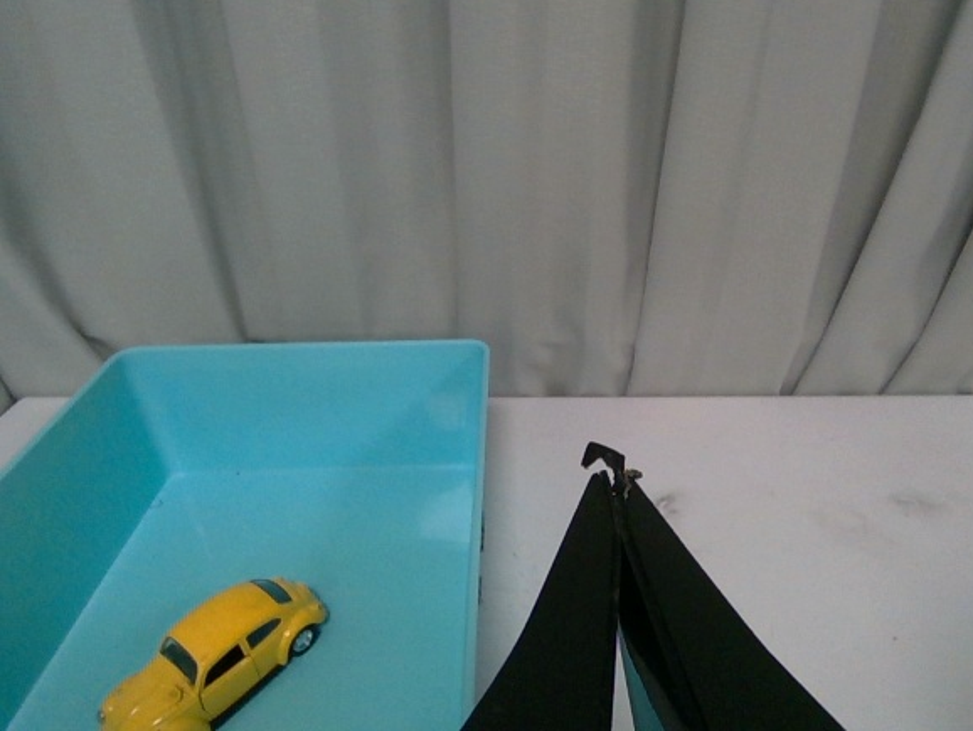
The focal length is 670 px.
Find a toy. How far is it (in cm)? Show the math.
Position in the image: (260, 622)
Opposite edges: (179, 624), (240, 700)
Apparent size = sqrt((240 - 179)**2 + (700 - 624)**2) = 97 px
Actual size ~ 4.7 cm
Depth = focal length * actual size / apparent size = 670 * 4.7 / 97 = 32.5 cm
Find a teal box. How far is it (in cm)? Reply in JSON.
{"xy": [204, 469], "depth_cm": 48.0}
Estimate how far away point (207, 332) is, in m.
0.498
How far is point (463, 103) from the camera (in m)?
0.404
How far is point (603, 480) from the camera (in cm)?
9.5
